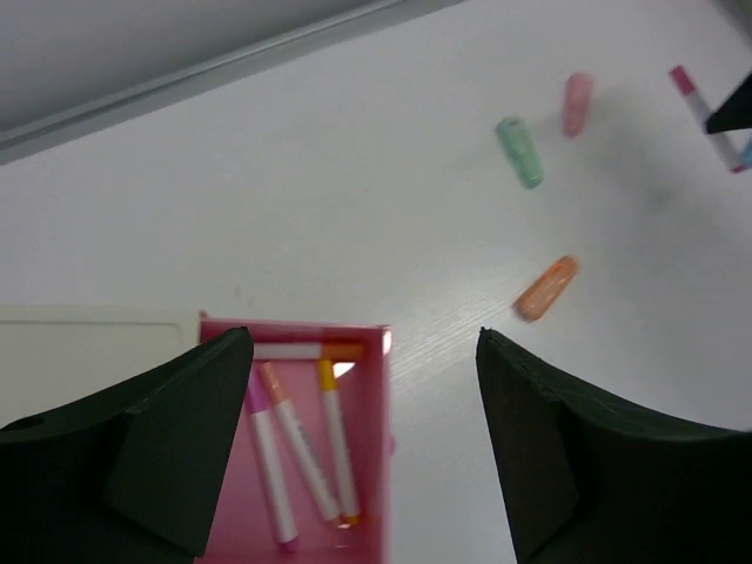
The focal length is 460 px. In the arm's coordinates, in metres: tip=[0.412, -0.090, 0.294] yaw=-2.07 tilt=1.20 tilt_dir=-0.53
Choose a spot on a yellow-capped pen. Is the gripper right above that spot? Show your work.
Yellow-capped pen: at (330, 390)
Going straight down, the gripper lands at: (348, 393)
Error right in the picture ≈ -0.012 m
Error up in the picture ≈ 0.001 m
Picture right, in the arm's axes = (cos(yaw), sin(yaw)) = (cos(-2.07), sin(-2.07)) = (-0.479, -0.878)
Picture up, in the arm's axes = (-sin(yaw), cos(yaw)) = (0.878, -0.479)
Move = error right × picture right + error up × picture up = -0.012 × (-0.479, -0.878) + 0.001 × (0.878, -0.479) = (0.007, 0.010) m
New position = tip + move = (0.412, -0.090) + (0.007, 0.010) = (0.419, -0.080) m
Distance to move = √(0.007² + 0.010²) = 0.012 m
Lined up (within 0.02 m)? 0.012 < 0.02, so yes
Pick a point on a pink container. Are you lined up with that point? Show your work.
Pink container: at (241, 539)
Going straight down, the gripper lands at: (348, 393)
Error right in the picture ≈ -0.070 m
Error up in the picture ≈ -0.096 m
Picture right, in the arm's axes = (cos(yaw), sin(yaw)) = (cos(-2.07), sin(-2.07)) = (-0.479, -0.878)
Picture up, in the arm's axes = (-sin(yaw), cos(yaw)) = (0.878, -0.479)
Move = error right × picture right + error up × picture up = -0.070 × (-0.479, -0.878) + (-0.096) × (0.878, -0.479) = (-0.051, 0.107) m
New position = tip + move = (0.412, -0.090) + (-0.051, 0.107) = (0.361, 0.017) m
Distance to move = √((-0.051)² + 0.107²) = 0.119 m
Lined up (within 0.02 m)? 0.119 ≥ 0.02, so no
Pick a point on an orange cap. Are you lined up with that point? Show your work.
Orange cap: at (542, 294)
Going straight down, the gripper lands at: (348, 393)
Error right in the picture ≈ 0.195 m
Error up in the picture ≈ 0.104 m
Picture right, in the arm's axes = (cos(yaw), sin(yaw)) = (cos(-2.07), sin(-2.07)) = (-0.479, -0.878)
Picture up, in the arm's axes = (-sin(yaw), cos(yaw)) = (0.878, -0.479)
Move = error right × picture right + error up × picture up = 0.195 × (-0.479, -0.878) + 0.104 × (0.878, -0.479) = (-0.002, -0.221) m
New position = tip + move = (0.412, -0.090) + (-0.002, -0.221) = (0.410, -0.311) m
Distance to move = √((-0.002)² + (-0.221)²) = 0.221 m
Lined up (within 0.02 m)? 0.221 ≥ 0.02, so no
